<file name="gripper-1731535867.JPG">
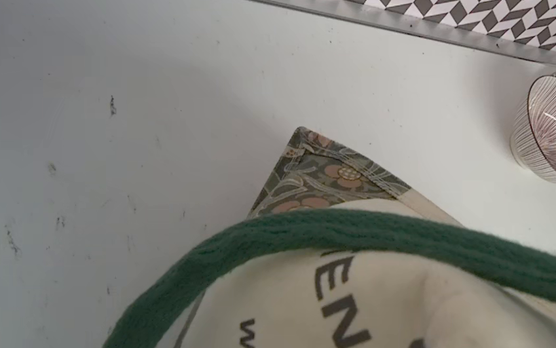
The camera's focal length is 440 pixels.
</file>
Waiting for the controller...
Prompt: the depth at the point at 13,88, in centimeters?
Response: It's roughly 32.6 cm from the lens.

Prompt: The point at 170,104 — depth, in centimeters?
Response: 36.6 cm from the camera.

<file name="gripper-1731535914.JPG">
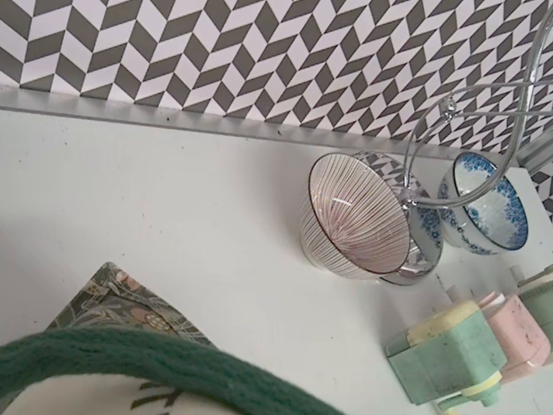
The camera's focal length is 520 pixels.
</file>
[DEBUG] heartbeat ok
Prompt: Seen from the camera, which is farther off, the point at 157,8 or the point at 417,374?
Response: Probably the point at 417,374.

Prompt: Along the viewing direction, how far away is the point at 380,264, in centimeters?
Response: Estimated at 55.2 cm.

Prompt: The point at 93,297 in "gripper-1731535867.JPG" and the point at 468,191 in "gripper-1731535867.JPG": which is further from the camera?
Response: The point at 468,191 in "gripper-1731535867.JPG" is the more distant one.

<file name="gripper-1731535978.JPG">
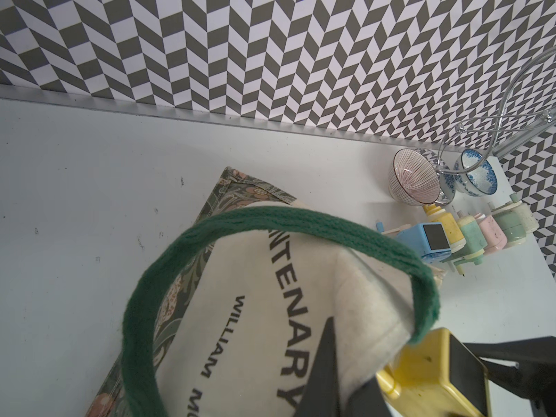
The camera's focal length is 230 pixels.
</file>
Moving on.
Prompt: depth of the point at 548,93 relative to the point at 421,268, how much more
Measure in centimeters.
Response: My estimate is 47.2 cm.

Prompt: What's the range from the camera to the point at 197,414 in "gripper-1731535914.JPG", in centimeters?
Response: That's 10.1 cm.

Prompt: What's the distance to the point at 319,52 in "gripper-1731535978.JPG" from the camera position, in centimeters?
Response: Around 37.5 cm.

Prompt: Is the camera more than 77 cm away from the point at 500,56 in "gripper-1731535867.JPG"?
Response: no

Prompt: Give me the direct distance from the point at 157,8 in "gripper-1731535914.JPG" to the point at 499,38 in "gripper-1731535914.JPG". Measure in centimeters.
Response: 42.6 cm or so.

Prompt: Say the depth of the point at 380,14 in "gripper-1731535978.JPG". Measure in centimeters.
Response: The camera is 33.9 cm from the point at 380,14 in "gripper-1731535978.JPG".

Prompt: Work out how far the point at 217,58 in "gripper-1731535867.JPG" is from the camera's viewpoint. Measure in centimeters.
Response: Approximately 39.2 cm.

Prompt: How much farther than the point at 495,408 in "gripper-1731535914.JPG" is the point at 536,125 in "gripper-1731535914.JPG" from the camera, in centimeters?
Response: The point at 536,125 in "gripper-1731535914.JPG" sits 38.2 cm further back.

